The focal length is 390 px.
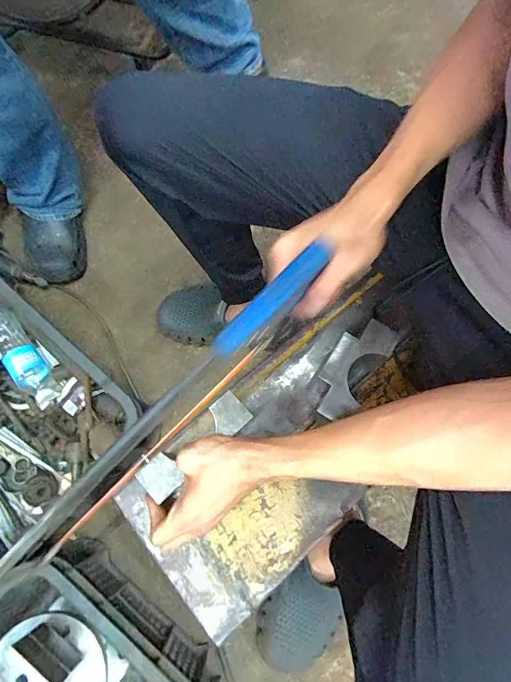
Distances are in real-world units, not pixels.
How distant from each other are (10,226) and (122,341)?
0.385 meters

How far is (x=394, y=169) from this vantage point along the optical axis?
0.314 metres

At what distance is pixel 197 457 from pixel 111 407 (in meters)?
0.437

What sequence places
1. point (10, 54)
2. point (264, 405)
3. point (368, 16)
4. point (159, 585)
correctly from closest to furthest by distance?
point (264, 405), point (10, 54), point (159, 585), point (368, 16)

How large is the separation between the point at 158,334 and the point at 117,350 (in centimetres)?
9.2

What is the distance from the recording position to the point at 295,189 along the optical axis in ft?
1.479

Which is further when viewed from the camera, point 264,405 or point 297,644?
point 297,644

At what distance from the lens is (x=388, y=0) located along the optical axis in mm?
1185

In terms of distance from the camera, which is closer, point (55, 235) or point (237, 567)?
point (237, 567)

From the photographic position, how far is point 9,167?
740mm

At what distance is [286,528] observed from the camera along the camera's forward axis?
442 millimetres

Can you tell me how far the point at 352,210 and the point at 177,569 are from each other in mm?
404

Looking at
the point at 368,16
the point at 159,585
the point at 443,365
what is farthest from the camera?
the point at 368,16

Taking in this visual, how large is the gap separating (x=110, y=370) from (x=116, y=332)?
0.083m

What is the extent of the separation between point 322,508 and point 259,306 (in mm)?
277

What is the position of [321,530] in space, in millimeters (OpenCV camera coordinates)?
(75, 214, 438)

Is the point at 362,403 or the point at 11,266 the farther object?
the point at 11,266

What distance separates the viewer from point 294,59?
3.524 feet

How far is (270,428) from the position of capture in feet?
1.546

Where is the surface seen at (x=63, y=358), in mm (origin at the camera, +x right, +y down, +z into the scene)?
(-381, 36, 770)

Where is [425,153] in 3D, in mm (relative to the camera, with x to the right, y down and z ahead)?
(139, -153, 314)

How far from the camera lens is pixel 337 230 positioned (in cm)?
30.0

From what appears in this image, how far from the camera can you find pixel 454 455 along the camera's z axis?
267 mm
